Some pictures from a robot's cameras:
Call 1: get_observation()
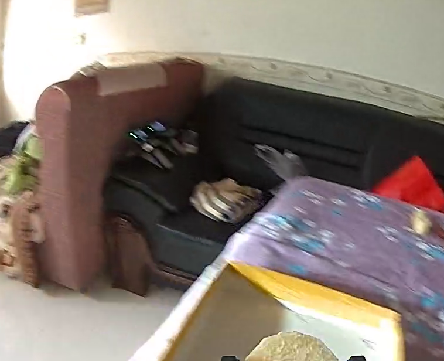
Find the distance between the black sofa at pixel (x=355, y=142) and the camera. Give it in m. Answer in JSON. {"result_m": 1.5}
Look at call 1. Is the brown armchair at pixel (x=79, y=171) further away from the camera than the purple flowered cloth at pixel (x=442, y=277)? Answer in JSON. {"result": true}
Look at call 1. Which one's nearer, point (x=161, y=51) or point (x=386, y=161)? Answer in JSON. {"result": "point (x=386, y=161)"}
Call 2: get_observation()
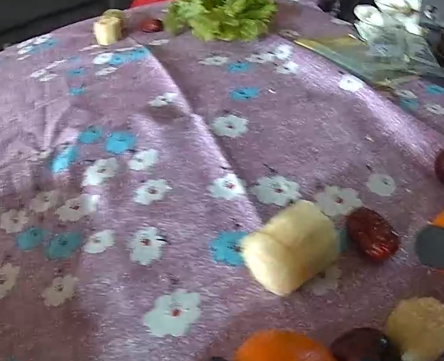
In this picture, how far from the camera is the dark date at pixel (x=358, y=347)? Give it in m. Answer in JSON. {"result_m": 0.1}
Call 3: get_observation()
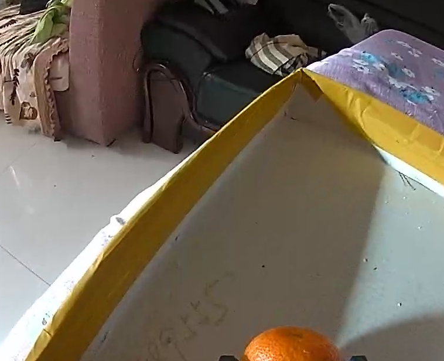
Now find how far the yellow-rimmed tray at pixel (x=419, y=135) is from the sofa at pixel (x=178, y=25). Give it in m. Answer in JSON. {"result_m": 1.1}
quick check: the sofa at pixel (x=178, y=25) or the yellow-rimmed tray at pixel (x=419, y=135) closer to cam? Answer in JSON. {"result": "yellow-rimmed tray"}
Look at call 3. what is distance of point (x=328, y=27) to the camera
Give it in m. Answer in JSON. {"result_m": 1.3}
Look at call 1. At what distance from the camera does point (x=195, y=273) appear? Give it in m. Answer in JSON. {"result_m": 1.3}
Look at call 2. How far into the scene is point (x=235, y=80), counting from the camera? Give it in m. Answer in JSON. {"result_m": 0.3}
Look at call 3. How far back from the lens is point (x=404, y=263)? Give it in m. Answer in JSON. {"result_m": 0.2}
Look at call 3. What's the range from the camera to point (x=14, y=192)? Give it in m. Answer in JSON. {"result_m": 1.3}
